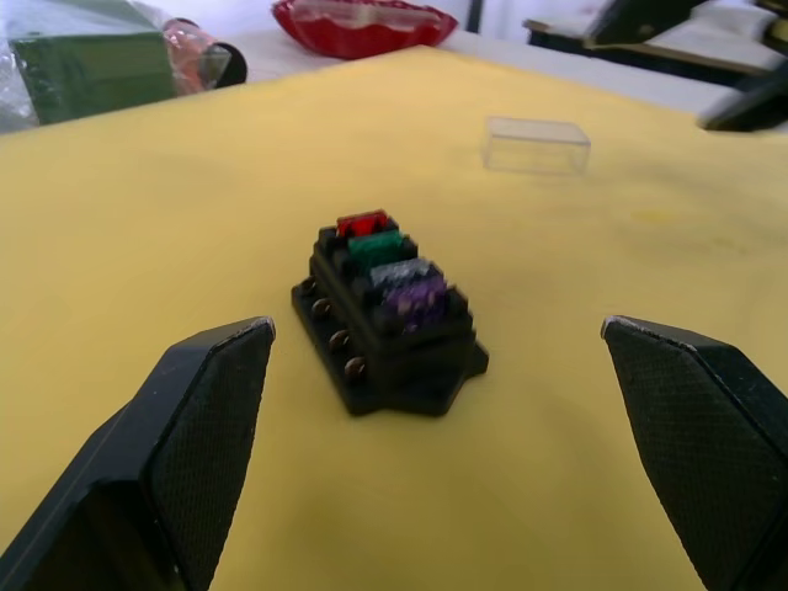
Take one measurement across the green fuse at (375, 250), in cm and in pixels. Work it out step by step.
Actual size ≈ 1.9 cm
Opposite edges: (351, 256), (402, 245)
Size in pixels = √((402 − 351)² + (256 − 245)²) = 52 px
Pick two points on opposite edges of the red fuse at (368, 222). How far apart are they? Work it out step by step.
Actual size ≈ 2.0 cm
Opposite edges: (338, 229), (389, 219)
Size in pixels = √((389 − 338)² + (229 − 219)²) = 52 px
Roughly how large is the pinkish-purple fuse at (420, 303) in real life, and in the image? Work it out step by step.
Actual size ≈ 1.6 cm
Opposite edges: (397, 312), (444, 296)
Size in pixels = √((444 − 397)² + (312 − 296)²) = 50 px
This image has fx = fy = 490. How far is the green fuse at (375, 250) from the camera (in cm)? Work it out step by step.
Depth = focal length × actual size / size in pixels = 490 × 1.9 / 52 = 17.9 cm
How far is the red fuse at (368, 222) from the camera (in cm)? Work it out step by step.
Depth = focal length × actual size / size in pixels = 490 × 2.0 / 52 = 18.8 cm
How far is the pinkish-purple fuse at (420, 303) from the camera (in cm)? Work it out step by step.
Depth = focal length × actual size / size in pixels = 490 × 1.6 / 50 = 15.7 cm
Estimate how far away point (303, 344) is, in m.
0.18
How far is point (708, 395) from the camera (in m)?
0.07
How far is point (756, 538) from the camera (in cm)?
6.0
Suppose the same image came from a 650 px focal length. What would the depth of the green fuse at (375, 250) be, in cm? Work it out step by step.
Depth = focal length × actual size / size in pixels = 650 × 1.9 / 52 = 23.8 cm
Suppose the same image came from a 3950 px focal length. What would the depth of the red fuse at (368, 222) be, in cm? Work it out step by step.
Depth = focal length × actual size / size in pixels = 3950 × 2.0 / 52 = 151.9 cm
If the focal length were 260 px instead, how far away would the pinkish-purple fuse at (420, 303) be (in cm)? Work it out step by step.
Depth = focal length × actual size / size in pixels = 260 × 1.6 / 50 = 8.3 cm
